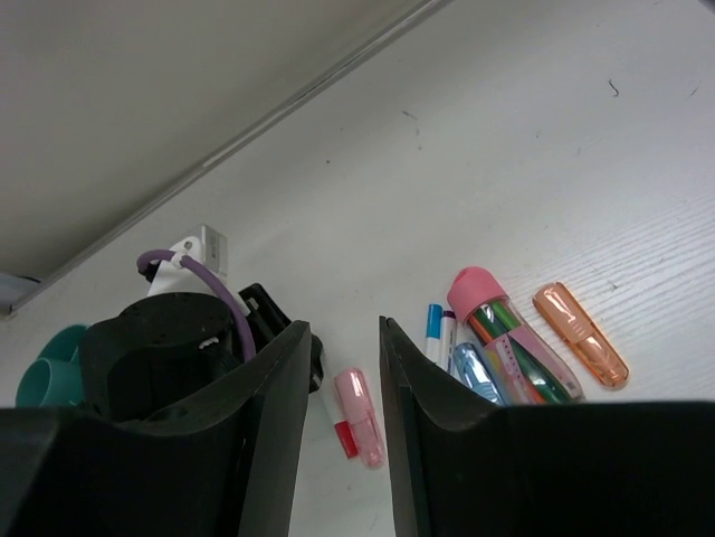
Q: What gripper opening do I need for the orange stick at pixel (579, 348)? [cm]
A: 2.4 cm.
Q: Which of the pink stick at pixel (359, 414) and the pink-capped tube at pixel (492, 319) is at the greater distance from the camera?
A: The pink stick.
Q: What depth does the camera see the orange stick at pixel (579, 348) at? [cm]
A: 31.4 cm.
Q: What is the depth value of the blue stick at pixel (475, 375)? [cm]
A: 34.3 cm.
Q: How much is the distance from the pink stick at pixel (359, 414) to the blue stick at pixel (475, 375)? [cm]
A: 10.7 cm.
